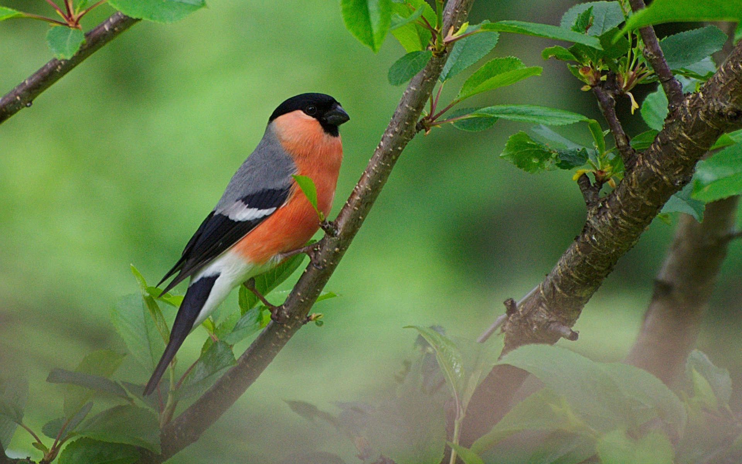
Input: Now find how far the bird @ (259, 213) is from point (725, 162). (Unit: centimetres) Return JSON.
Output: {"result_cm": 25.0}
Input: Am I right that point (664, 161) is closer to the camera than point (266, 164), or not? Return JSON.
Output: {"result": true}
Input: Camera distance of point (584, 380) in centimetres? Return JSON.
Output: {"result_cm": 24.9}
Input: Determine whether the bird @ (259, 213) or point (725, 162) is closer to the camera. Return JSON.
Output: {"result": "point (725, 162)"}
